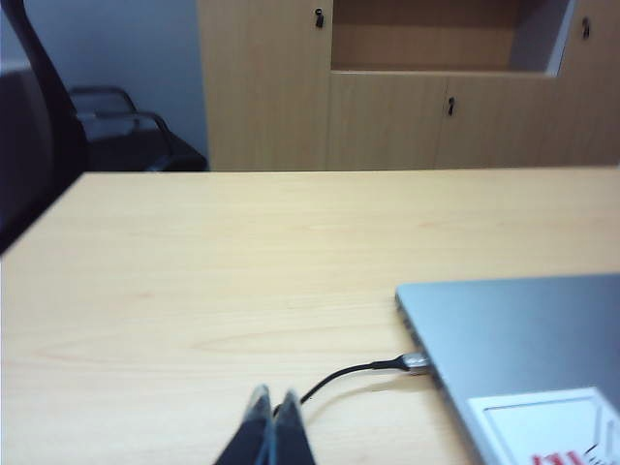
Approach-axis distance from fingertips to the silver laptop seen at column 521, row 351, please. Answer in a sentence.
The approach depth from the fingertips to the silver laptop seen at column 521, row 351 is about 179 mm.
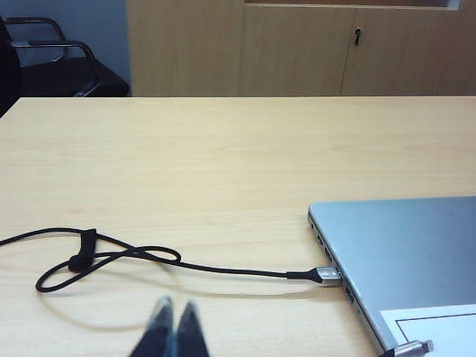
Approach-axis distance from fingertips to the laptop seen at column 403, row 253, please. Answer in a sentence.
The approach depth from the fingertips to the laptop seen at column 403, row 253 is about 188 mm.
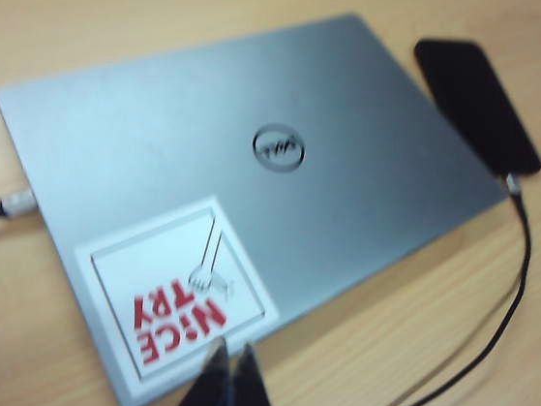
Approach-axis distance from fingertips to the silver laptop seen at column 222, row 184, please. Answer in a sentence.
The approach depth from the fingertips to the silver laptop seen at column 222, row 184 is about 198 mm.
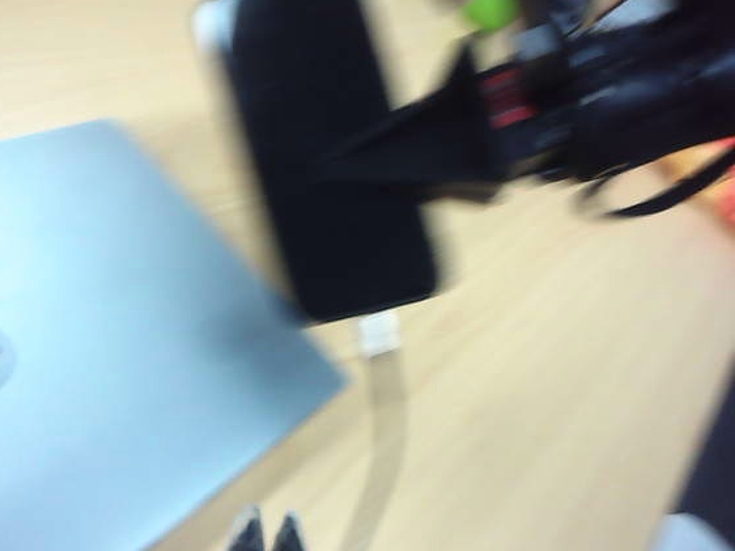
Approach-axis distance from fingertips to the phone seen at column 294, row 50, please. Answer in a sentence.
The approach depth from the fingertips to the phone seen at column 294, row 50 is about 216 mm.
